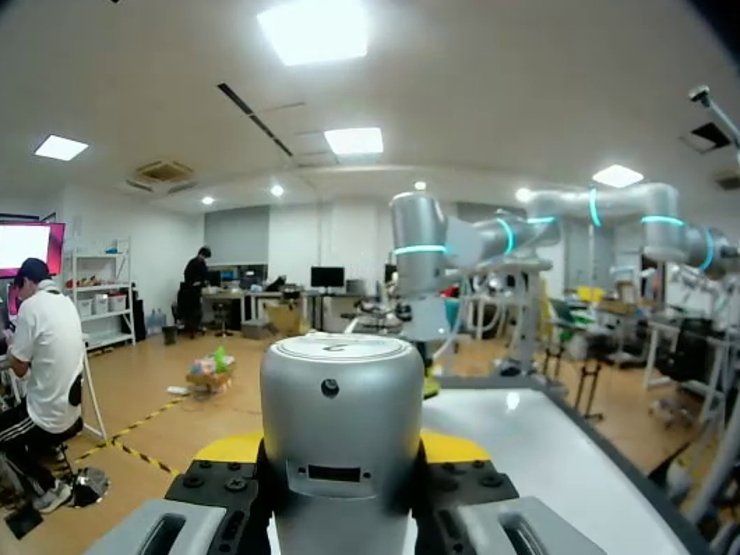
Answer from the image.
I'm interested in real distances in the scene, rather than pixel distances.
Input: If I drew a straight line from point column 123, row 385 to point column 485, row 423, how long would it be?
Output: roughly 3.16 m
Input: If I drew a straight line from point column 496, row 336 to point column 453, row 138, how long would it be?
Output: roughly 3.20 m
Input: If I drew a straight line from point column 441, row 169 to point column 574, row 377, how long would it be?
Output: roughly 3.14 m
